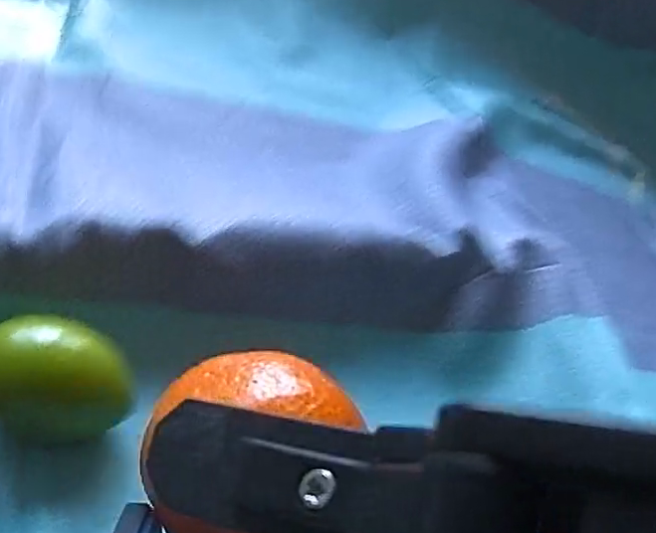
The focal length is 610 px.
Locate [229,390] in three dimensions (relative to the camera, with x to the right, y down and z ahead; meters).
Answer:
(-0.019, 0.023, 0.113)

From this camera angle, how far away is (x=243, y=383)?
0.373 feet

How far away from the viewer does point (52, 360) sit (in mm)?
143

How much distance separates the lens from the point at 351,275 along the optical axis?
22.2cm

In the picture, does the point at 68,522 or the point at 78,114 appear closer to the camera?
the point at 68,522

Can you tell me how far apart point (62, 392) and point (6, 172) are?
0.094 m

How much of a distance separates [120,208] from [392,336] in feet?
0.364

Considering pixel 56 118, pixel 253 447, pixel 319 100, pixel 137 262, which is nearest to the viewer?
pixel 253 447

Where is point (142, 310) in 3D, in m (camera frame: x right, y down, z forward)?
(-0.058, 0.013, 0.186)

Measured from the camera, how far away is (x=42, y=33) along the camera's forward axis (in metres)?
0.286

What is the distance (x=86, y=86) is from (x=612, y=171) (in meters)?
0.414

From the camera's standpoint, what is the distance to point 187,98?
29.2 cm

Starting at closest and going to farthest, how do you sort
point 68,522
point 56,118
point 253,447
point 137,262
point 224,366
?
point 253,447, point 224,366, point 68,522, point 137,262, point 56,118

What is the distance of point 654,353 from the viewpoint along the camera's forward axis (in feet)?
1.060

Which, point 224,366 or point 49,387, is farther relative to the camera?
point 49,387

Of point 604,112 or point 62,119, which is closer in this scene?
point 62,119

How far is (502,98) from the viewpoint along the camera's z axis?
408mm

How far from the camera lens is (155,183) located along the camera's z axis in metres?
0.216

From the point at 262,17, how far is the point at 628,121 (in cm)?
40.5

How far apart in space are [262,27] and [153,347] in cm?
26.2

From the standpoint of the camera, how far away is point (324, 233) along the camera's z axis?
21.7 centimetres

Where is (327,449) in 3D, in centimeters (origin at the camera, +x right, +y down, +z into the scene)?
(0.0, 2.4, 7.7)

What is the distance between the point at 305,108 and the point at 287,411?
0.248 m
